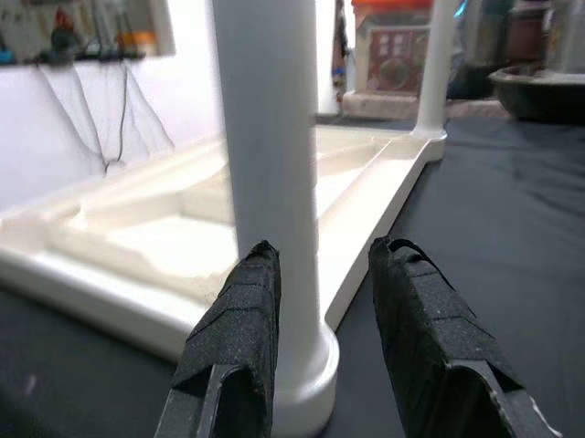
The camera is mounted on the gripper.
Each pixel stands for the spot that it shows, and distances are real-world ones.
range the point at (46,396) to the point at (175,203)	200 millimetres.
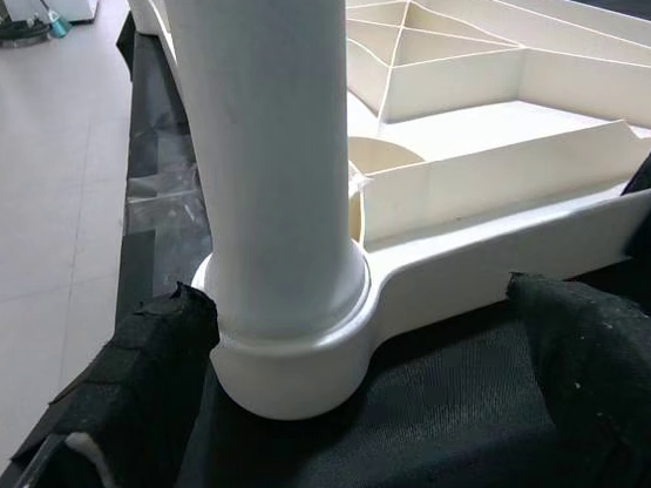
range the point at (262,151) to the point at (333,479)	96 millimetres.
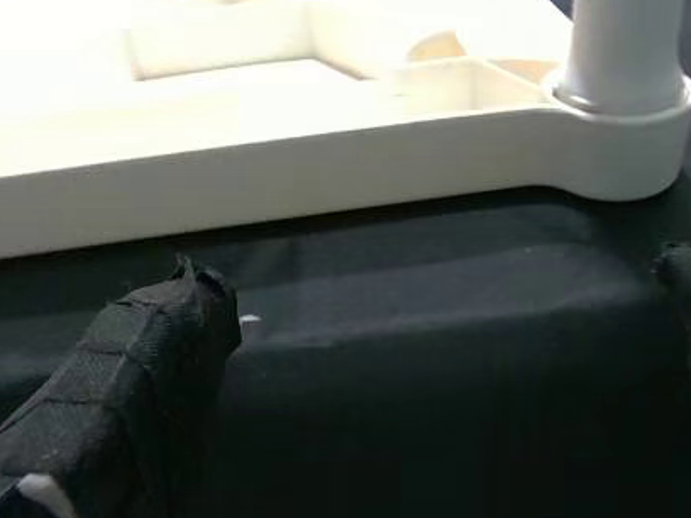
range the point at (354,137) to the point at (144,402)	167 millimetres.
